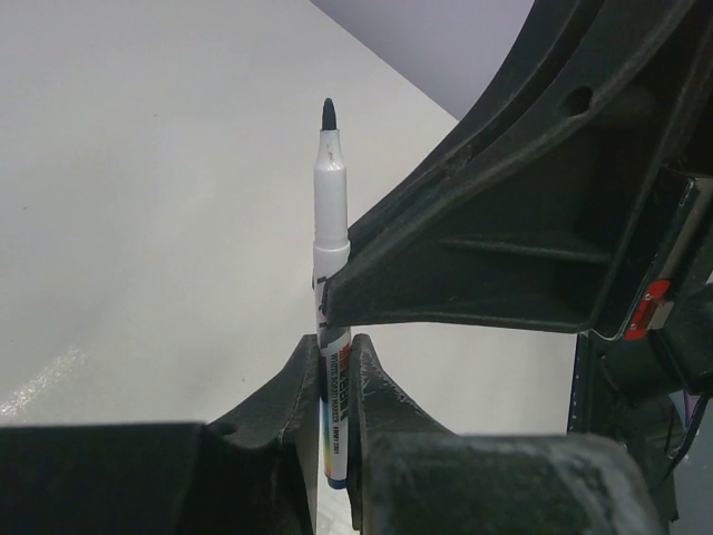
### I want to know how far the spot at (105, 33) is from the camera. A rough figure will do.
38 centimetres

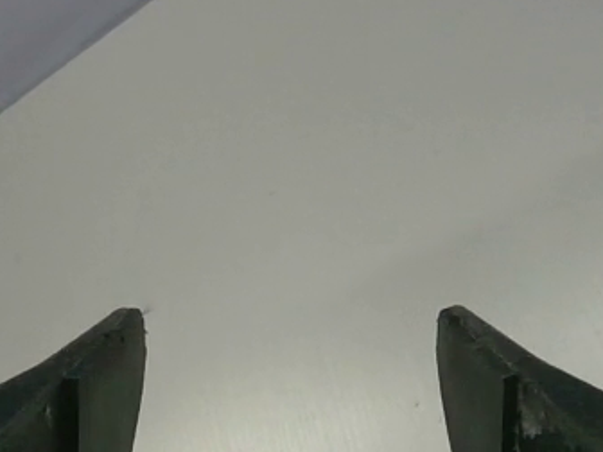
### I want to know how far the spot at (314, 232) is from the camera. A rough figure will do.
41 centimetres

